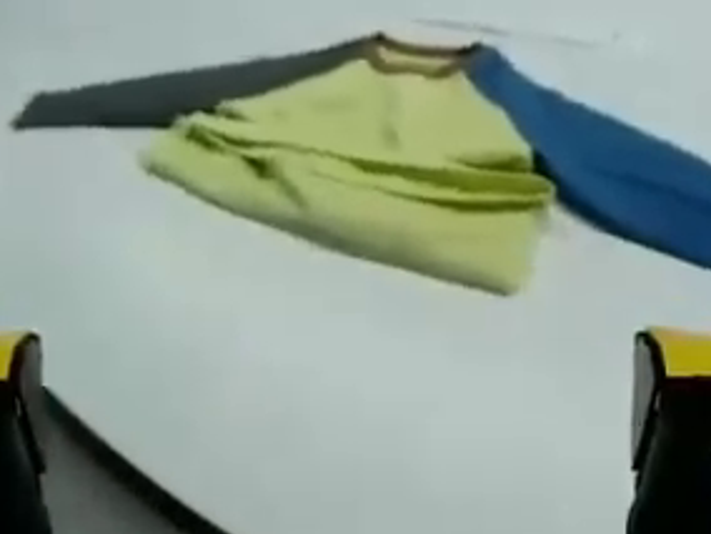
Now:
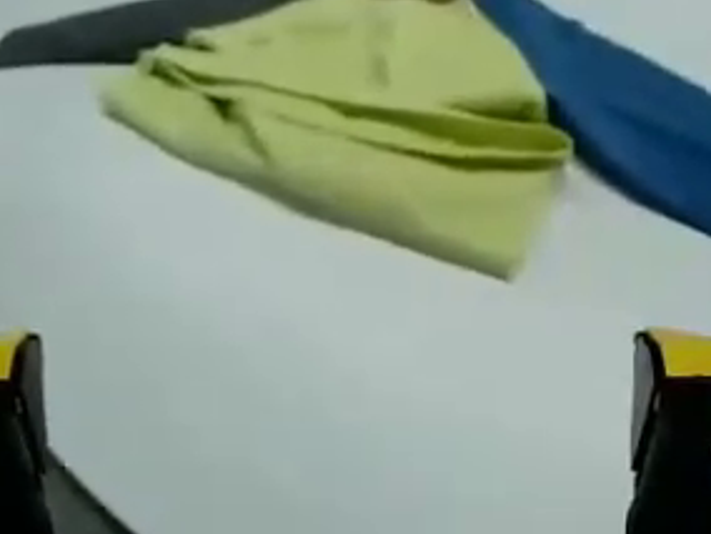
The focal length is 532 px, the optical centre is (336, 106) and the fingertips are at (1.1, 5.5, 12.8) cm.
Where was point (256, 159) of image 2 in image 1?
[291, 206]
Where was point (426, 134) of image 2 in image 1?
[431, 183]
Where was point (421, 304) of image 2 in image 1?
[435, 316]
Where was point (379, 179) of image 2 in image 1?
[392, 220]
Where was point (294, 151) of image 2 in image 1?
[321, 200]
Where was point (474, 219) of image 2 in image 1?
[474, 249]
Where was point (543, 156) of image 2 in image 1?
[530, 199]
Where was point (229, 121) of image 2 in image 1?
[265, 177]
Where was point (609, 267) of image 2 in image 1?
[590, 283]
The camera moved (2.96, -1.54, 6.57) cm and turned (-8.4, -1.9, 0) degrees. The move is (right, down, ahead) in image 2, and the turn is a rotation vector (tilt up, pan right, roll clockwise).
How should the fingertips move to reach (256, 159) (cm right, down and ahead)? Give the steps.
Same point in image 1: (291, 206)
Lens distortion: small
With the camera's turn undone = (291, 206) rotated by (8.4, 1.9, 0) degrees = (309, 127)
Disparity in x = 309 - 256 = 53 px
Pixels from centre = 309 - 336 = -27 px
Depth = (focal length × move right - pixels from centre × move ahead) / disparity = (532 × 2.96 - (-27) × 6.57) / 53 = (1574.72 - (-177.39)) / 53 = 1752.11 / 53 = 33.1 cm
Right of the camera = (x - centre x) × depth / focal length = (256 - 336) × 33.1 / 532 = -5.0 cm
Down from the camera = (y - centre y) × depth / focal length = (159 - 106) × 33.1 / 532 = 3.3 cm
From the fingertips = (right, down, depth) - fingertips = (-5.0, 3.3, 33.1) - (1.1, 5.5, 12.8) = (-6.1, -2.2, 20.3) cm
Between the fingers? no
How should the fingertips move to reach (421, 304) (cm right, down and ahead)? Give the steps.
Same point in image 1: (435, 316)
Lens distortion: too large to triangulate
Depth by eye ≈ 25.1 cm
Right of the camera ≈ 4.3 cm
Down from the camera ≈ 9.9 cm
From the fingertips = (right, down, depth) - fingertips = (4.3, 9.9, 25.1) - (1.1, 5.5, 12.8) = (3.2, 4.4, 12.3) cm
Between the fingers? no
